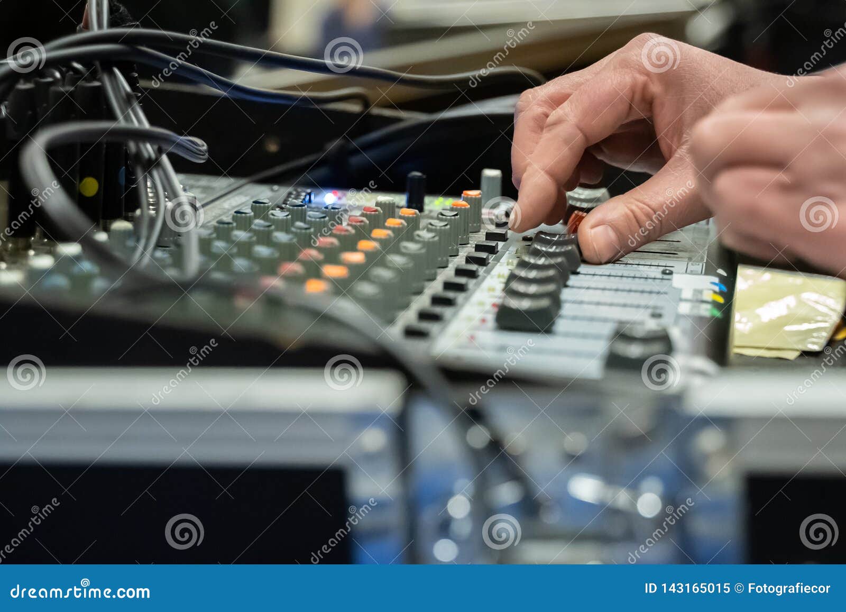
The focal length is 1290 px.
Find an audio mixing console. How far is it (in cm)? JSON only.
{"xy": [483, 276], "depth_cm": 72.4}
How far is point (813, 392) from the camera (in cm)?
64.3
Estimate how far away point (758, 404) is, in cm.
62.9
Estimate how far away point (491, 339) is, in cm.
64.1
